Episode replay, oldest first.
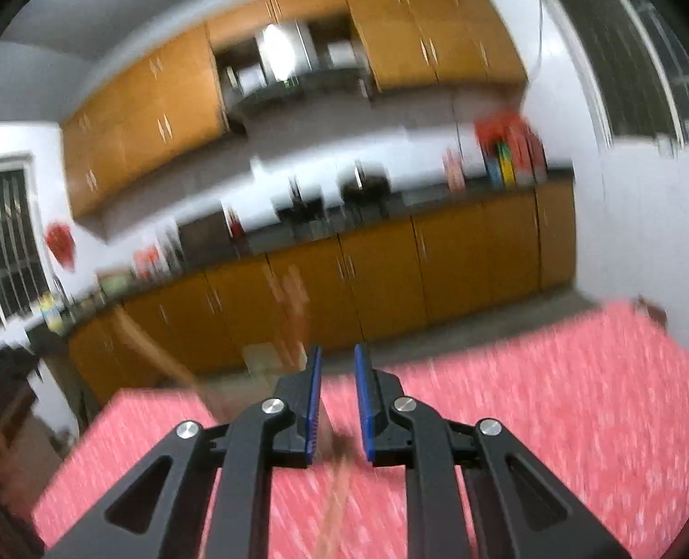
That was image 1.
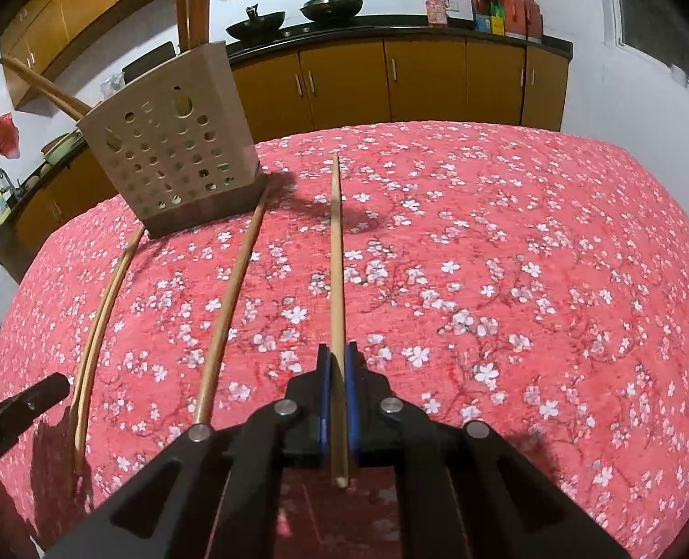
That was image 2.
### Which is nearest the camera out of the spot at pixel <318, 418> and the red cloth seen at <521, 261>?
the spot at pixel <318, 418>

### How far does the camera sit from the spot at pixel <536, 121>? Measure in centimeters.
117 cm

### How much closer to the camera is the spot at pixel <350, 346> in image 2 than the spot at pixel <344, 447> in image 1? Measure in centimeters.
20 cm

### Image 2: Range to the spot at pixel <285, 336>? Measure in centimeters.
14 cm

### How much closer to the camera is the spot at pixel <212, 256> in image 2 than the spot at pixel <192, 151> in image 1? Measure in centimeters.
129 cm

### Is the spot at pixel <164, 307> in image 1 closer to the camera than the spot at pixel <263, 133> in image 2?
no

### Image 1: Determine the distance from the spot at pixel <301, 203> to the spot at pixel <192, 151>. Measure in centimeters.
86 cm

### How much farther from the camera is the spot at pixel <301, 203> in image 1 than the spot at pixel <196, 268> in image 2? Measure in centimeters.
128 cm

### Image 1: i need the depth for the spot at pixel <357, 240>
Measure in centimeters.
137 cm

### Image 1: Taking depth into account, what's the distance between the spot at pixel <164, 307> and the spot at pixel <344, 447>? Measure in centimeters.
160 cm

